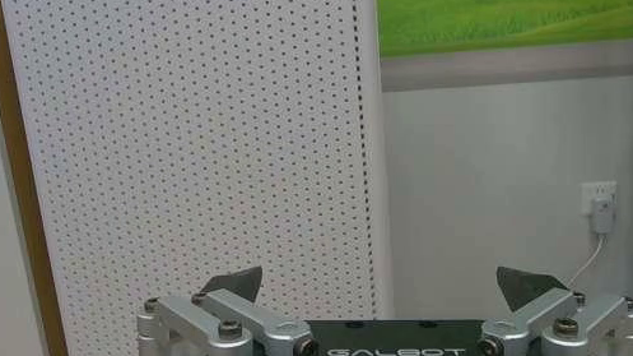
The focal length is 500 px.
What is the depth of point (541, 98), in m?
1.201
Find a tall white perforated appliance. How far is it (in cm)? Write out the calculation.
Location: (201, 156)
Edges: (34, 168), (379, 132)
Size in pixels = √((379 - 34)² + (168 - 132)²) = 347 px
True size ≈ 54.2 cm
Depth = focal length × true size / size in pixels = 500 × 54.2 / 347 = 78.1 cm
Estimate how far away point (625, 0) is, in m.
1.139
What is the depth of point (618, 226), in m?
1.250
